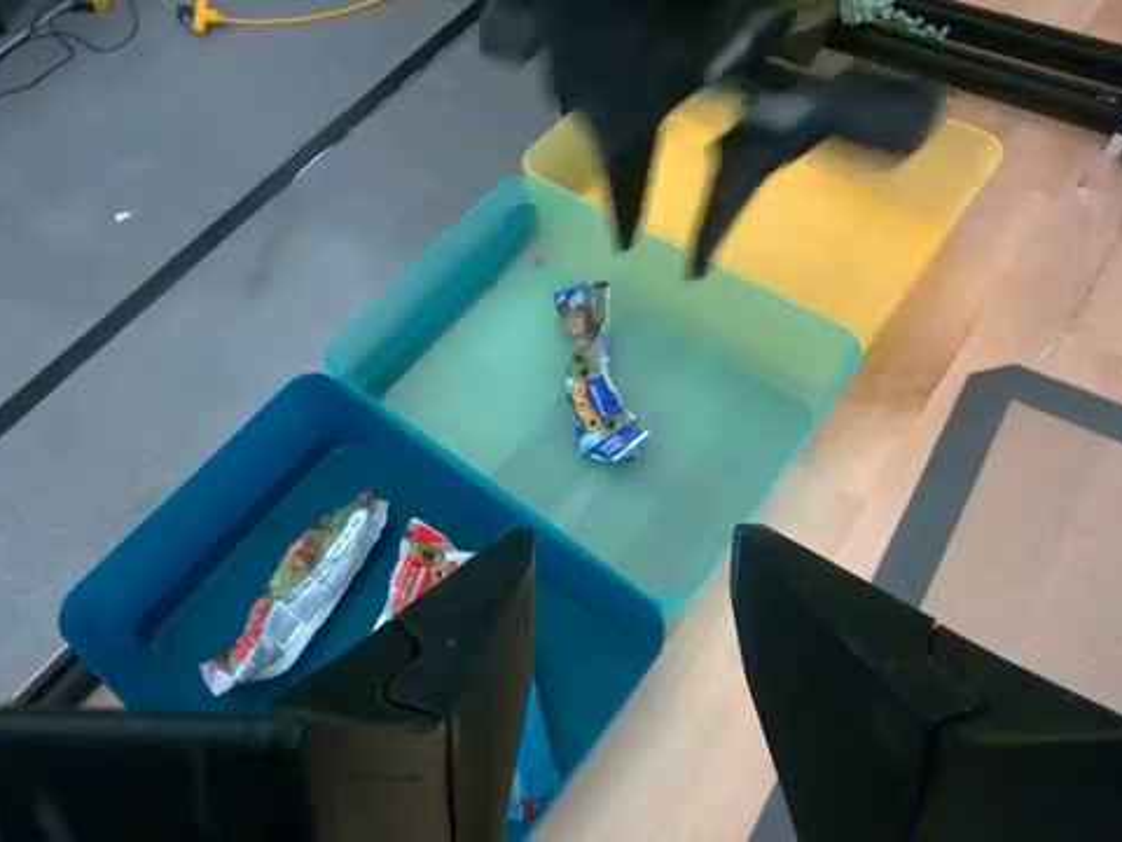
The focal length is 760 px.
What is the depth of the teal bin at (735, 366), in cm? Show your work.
True size ≈ 25.6 cm
Edges: (438, 243), (773, 486)
Size in pixels = √((773 - 438)² + (486 - 243)²) = 414 px
Distance from the camera = focal length × true size / size in pixels = 760 × 25.6 / 414 = 47.0 cm
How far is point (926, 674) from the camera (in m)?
0.06
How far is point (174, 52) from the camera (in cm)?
230.9
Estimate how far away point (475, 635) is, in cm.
7.1
